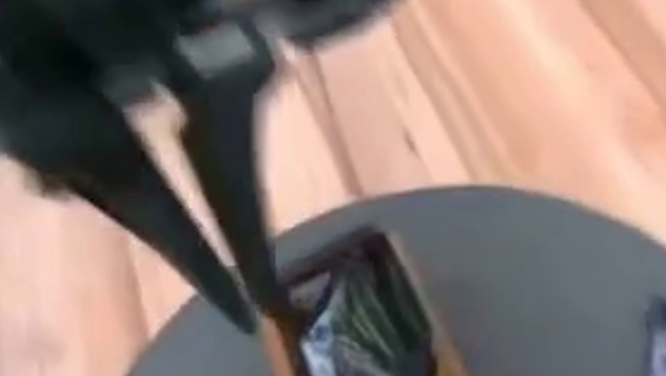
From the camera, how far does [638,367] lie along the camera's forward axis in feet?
1.136

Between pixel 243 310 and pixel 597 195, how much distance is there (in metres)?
0.234

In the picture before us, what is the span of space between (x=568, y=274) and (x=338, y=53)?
0.756 feet

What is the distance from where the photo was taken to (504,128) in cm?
45.4

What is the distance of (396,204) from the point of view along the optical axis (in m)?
0.450

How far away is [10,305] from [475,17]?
0.343 m

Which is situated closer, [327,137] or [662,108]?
[662,108]

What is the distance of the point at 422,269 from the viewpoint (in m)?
0.420

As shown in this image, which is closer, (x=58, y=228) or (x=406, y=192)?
(x=406, y=192)

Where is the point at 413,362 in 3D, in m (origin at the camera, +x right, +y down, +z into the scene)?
(0.034, 0.075, 0.327)

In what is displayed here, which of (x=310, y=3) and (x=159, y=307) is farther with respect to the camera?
(x=159, y=307)

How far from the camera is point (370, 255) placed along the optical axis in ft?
1.185

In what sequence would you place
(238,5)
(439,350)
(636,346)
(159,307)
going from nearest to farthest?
1. (238,5)
2. (439,350)
3. (636,346)
4. (159,307)

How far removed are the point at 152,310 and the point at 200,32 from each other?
0.891 feet

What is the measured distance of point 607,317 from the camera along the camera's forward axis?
1.199 feet

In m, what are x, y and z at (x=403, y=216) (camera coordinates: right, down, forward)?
(0.041, 0.017, 0.444)

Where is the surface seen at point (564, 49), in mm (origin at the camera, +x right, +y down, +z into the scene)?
(141, -85, 468)

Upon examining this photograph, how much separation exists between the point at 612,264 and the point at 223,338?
0.712ft

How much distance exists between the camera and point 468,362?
0.381 meters

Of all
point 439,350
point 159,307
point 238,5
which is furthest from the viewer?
point 159,307

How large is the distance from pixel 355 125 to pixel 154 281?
153 mm

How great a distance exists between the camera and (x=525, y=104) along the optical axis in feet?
1.499

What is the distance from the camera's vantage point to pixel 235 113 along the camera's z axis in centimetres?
24.4
